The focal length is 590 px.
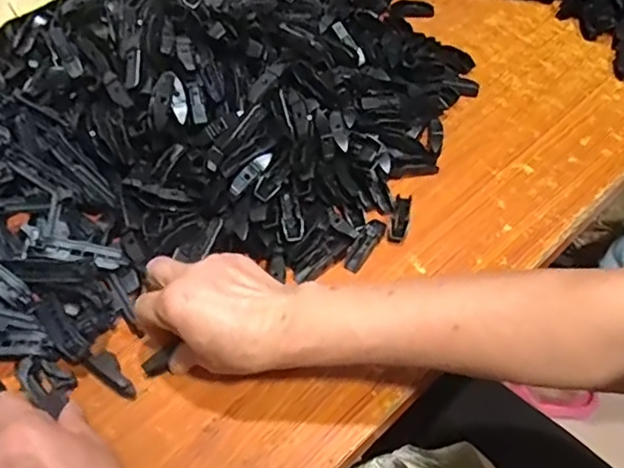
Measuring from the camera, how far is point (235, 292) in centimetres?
39.1

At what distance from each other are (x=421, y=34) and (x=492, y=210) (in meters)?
0.264

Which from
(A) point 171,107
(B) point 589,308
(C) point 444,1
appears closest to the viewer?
(B) point 589,308

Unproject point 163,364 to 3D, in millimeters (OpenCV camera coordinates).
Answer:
(-110, 97, 447)

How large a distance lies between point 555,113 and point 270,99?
0.296 m

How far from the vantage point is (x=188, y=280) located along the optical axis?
1.308 feet

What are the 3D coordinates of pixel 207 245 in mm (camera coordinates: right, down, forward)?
(-87, 9, 498)

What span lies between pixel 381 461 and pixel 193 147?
31.8cm

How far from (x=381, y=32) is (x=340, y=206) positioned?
231 millimetres

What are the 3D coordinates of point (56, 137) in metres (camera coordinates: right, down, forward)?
(-0.224, -0.085, 0.533)

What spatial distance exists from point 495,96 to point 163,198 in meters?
0.358

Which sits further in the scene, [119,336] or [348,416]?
[119,336]

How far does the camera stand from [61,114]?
54.6cm

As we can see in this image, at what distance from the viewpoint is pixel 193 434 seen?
42.3cm

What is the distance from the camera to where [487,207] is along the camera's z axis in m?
0.526

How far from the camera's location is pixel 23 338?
0.448 meters

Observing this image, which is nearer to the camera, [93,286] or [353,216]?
[93,286]

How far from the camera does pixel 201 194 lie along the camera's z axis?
1.664 feet

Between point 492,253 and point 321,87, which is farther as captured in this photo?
point 321,87

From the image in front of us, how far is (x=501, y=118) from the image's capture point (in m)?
0.598

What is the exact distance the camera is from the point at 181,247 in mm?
498

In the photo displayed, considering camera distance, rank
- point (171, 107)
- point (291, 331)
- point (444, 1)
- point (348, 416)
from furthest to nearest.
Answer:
point (444, 1), point (171, 107), point (348, 416), point (291, 331)

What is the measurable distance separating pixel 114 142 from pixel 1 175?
0.098m
